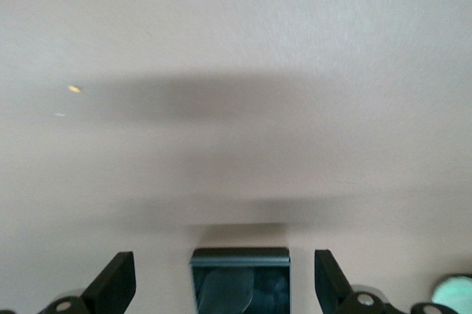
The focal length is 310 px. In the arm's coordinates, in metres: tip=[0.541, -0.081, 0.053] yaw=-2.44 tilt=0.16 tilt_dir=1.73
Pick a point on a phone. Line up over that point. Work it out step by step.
Phone: pixel (241, 293)
Going straight down, the gripper lands at: (235, 207)
Error right in the image: about 0.004 m
Error up in the image: about -0.065 m
Image right, in the arm's axes = (cos(yaw), sin(yaw)) = (cos(-2.44), sin(-2.44)) = (-0.764, -0.645)
Image up, in the arm's axes = (-sin(yaw), cos(yaw)) = (0.645, -0.764)
Move = error right * image right + error up * image up = 0.004 * (-0.764, -0.645) + (-0.065) * (0.645, -0.764) = (-0.045, 0.047) m
New position = tip + move = (0.541, -0.081) + (-0.045, 0.047) = (0.496, -0.034) m
Length of the move = sqrt((-0.045)^2 + 0.047^2) = 0.065 m
Lined up before the move (within 0.02 m)? 0.065 >= 0.02, so no
